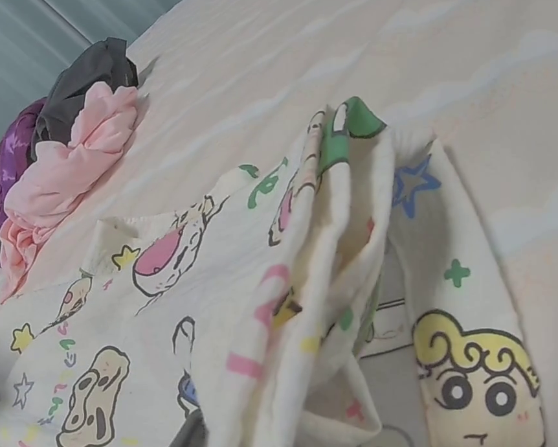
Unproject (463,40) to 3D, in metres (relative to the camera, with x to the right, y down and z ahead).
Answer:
(0.100, -0.095, 0.157)

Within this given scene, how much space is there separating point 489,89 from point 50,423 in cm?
24.5

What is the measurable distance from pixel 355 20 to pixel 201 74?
19.3cm

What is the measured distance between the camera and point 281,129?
203 millimetres

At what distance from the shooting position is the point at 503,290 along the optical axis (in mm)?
90

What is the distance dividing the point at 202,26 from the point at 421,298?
1.880 feet

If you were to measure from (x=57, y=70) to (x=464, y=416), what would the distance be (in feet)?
6.314

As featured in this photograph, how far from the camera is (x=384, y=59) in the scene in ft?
0.604

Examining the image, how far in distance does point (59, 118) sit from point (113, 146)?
0.168 m

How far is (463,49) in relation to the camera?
0.154m

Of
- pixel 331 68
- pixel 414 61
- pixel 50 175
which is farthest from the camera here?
pixel 50 175

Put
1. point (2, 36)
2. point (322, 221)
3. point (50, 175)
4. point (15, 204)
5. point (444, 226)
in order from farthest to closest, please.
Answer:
point (2, 36) > point (15, 204) > point (50, 175) > point (444, 226) > point (322, 221)

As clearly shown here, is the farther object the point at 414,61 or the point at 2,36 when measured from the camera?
the point at 2,36

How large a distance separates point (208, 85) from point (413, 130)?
237 mm

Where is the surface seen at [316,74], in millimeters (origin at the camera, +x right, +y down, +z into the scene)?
(27, -99, 216)

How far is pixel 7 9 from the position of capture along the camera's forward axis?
108.2cm

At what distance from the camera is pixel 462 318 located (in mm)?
92

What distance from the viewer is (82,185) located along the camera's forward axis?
33.4cm

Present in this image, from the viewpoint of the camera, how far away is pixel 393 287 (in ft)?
0.358

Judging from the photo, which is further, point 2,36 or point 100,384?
point 2,36

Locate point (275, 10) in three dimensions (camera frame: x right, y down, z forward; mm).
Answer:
(3, -240, 345)

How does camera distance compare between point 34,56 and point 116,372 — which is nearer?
point 116,372

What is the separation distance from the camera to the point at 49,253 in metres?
0.335
